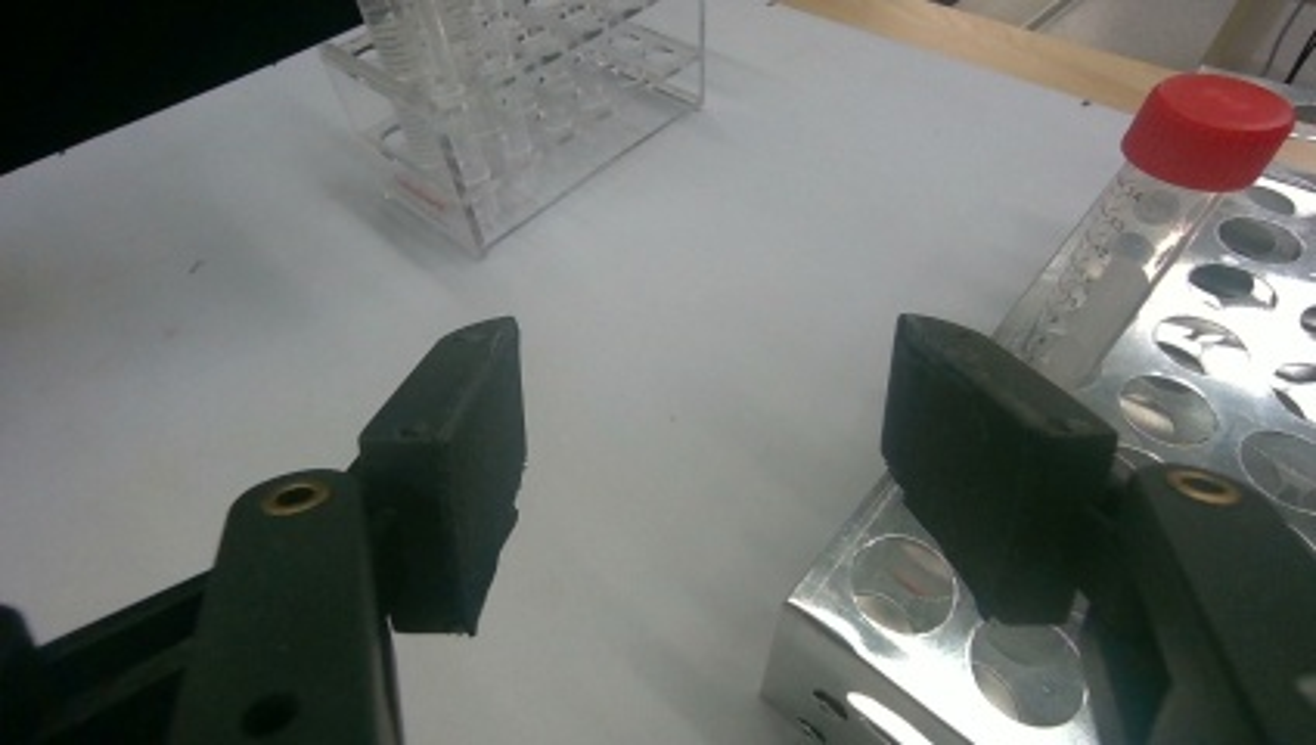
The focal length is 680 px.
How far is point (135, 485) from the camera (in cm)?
23.4
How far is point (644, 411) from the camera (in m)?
0.243
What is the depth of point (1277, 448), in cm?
13.8
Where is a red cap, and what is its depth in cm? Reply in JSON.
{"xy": [1212, 122], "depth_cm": 10.7}
